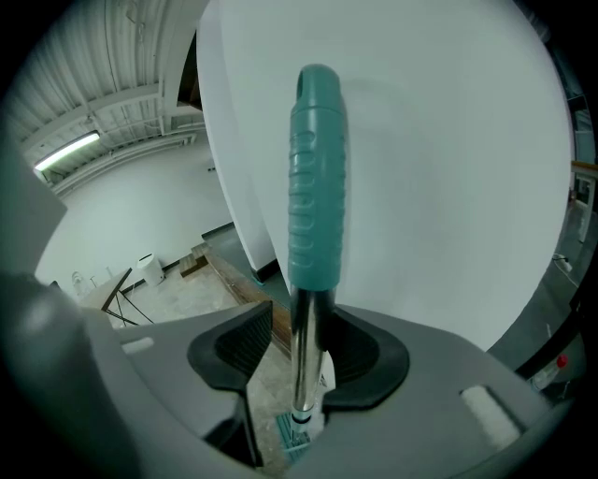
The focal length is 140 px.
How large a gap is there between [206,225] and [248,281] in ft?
8.644

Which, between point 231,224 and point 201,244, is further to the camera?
point 231,224

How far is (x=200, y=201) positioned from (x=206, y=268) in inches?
65.46

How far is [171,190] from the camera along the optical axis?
233.8 cm

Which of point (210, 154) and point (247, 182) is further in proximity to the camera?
point (210, 154)

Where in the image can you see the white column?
(448, 187)

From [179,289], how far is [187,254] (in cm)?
129.0

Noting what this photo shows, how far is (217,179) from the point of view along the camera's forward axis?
300.5 cm

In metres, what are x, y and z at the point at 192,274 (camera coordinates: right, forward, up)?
(-1.837, 2.018, -0.712)

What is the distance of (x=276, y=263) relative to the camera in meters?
1.096

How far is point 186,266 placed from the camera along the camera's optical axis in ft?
6.930

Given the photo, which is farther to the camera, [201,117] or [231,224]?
[231,224]

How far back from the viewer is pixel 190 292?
1.596 meters

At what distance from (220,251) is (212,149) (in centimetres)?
155.9

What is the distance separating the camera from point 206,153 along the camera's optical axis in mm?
2719

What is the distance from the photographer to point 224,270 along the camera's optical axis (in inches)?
51.47

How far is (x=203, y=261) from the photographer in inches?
85.31

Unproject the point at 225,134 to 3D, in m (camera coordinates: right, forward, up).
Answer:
(-0.456, 0.708, 0.609)
